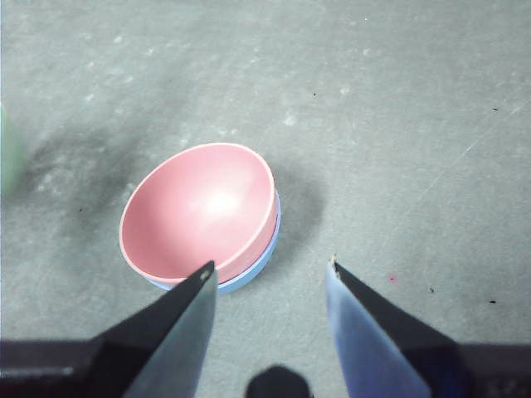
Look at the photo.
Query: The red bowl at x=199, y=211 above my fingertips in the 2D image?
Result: yes
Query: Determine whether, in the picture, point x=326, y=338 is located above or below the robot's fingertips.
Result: below
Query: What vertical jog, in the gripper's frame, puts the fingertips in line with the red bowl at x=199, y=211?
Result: down 9.2 cm
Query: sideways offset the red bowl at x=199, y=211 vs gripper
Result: left 8.0 cm
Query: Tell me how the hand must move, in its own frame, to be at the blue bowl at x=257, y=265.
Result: left 1.2 cm, then down 10.0 cm, then forward 16.5 cm
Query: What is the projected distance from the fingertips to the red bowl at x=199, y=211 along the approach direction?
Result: 26.4 cm
